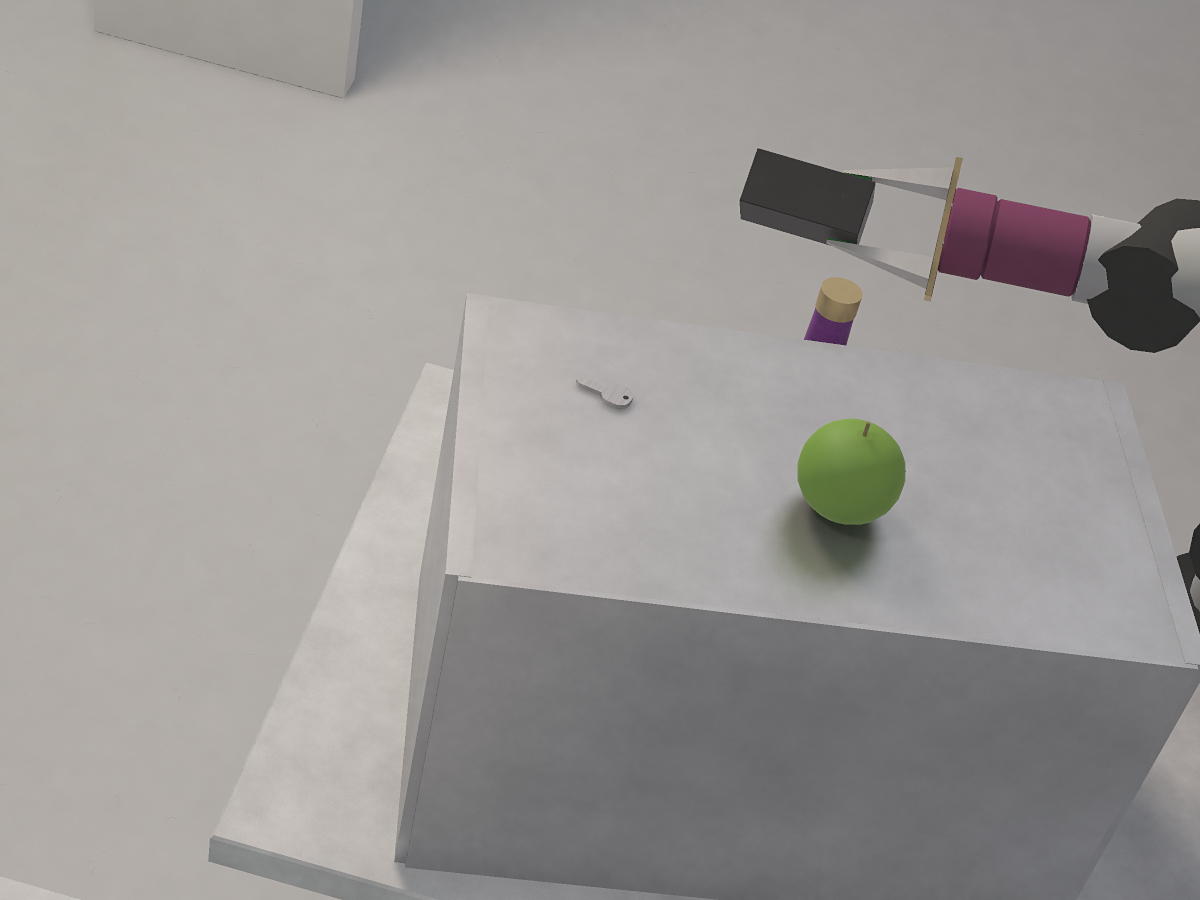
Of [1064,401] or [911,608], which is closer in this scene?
[911,608]

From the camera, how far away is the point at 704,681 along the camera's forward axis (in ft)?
4.04

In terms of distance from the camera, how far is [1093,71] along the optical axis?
403.4 centimetres

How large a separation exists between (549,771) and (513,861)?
99mm

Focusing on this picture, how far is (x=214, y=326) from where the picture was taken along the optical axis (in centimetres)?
298.6

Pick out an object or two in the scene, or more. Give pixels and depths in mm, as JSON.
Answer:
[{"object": "key", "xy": [609, 393], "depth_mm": 1315}]

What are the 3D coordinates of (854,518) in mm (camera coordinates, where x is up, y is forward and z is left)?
(-42, 1239, -157)

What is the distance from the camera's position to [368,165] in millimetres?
3358

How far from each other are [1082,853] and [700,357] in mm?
422

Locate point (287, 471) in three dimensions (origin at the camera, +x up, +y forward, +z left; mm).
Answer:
(-30, 2787, 434)

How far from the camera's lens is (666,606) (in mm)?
1187

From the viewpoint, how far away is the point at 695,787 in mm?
1302

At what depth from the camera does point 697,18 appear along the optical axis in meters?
3.91

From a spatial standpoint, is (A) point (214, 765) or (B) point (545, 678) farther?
(A) point (214, 765)

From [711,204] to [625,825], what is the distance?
2232 millimetres

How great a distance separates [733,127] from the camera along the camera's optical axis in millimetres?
3644

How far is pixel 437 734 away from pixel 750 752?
19.9 cm

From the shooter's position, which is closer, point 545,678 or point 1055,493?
point 545,678
